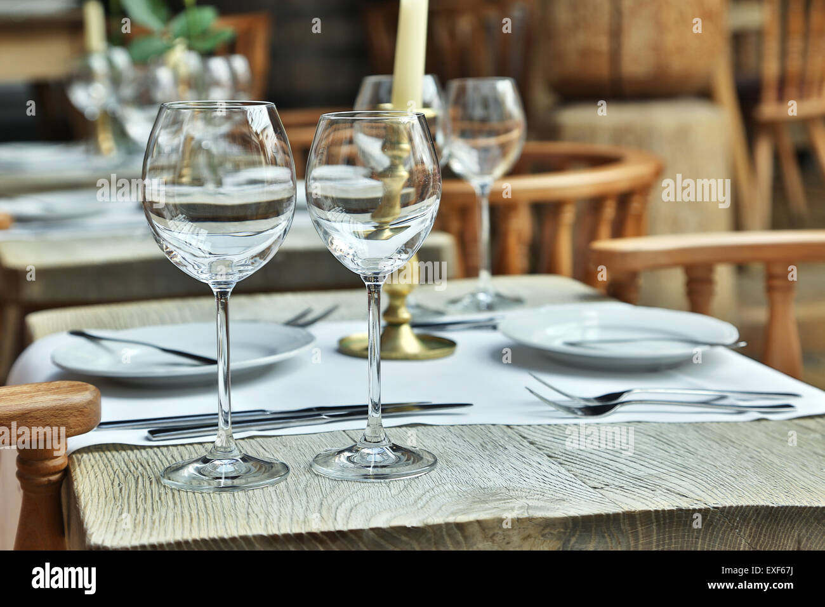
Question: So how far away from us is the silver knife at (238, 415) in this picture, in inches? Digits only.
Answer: 39.9

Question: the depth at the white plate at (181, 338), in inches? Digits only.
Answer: 45.9

